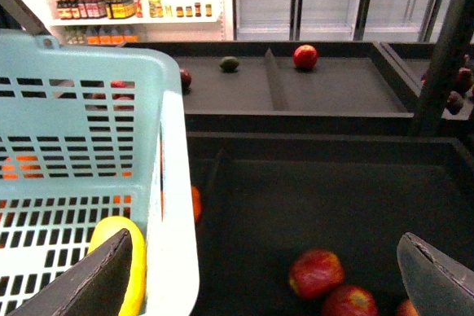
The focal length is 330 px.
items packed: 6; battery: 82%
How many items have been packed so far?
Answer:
So far, 6 items have been packed.
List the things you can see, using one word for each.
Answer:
basket, fruit, shelves, gripper
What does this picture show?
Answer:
A pale green and white basket with a yellow item inside stands in front of dark shelves with a few round red items on them, seen between two dark gripper fingers.
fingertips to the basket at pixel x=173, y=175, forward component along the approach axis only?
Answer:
0.125 m
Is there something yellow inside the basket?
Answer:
Yes, there is.
